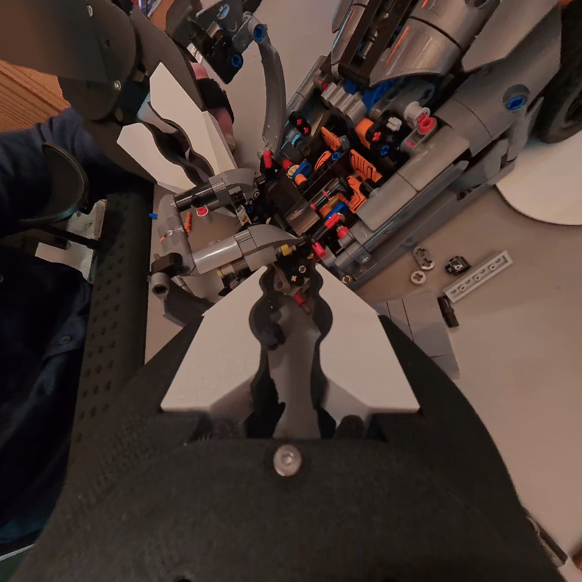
Taking 65 cm as the threshold, is the black perforated mat at (116, 283) beyond it from the camera?
nope
between the spot at pixel (53, 244) and the grey plate at (478, 277) which is further from camera
the spot at pixel (53, 244)
camera to the spot at pixel (482, 326) longer than camera to the spot at pixel (2, 129)?
nope
What's the straight distance from the grey plate at (478, 277) over to the spot at pixel (252, 433)? Report lengths in cm.
roughly 16.5 cm
Would you say the spot at pixel (264, 49) is behind the spot at pixel (252, 433), depth-wise, from the camera's view?
nope
Depth reading at the spot at pixel (135, 21)? Report lengths in cm.
roughly 15.8 cm
Please determine how far apart the black perforated mat at (116, 283) and the spot at pixel (135, 21) are. Report lengths in cm.
roughly 24.4 cm
Let me know whether the spot at pixel (5, 392) is farther from the camera than 10 cm.
yep
